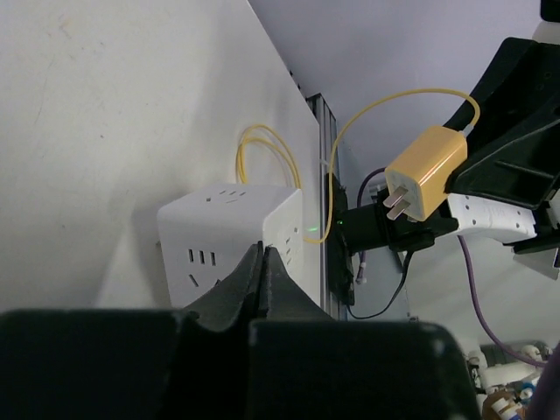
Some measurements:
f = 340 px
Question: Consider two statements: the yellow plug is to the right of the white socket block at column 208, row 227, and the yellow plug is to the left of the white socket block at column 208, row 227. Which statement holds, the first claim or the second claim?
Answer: the first claim

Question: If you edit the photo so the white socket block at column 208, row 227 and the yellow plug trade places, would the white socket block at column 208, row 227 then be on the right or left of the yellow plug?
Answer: right

